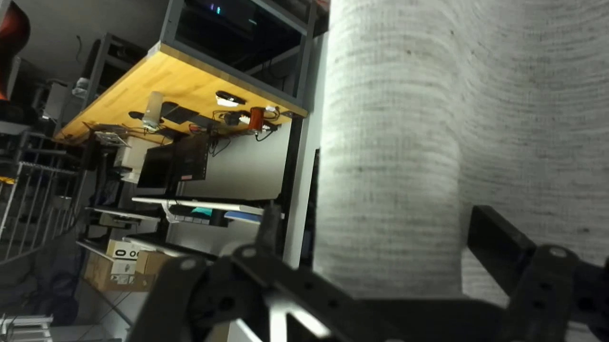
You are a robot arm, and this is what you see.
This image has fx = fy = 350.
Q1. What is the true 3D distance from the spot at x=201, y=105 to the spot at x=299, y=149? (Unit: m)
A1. 0.71 m

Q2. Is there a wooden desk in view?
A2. yes

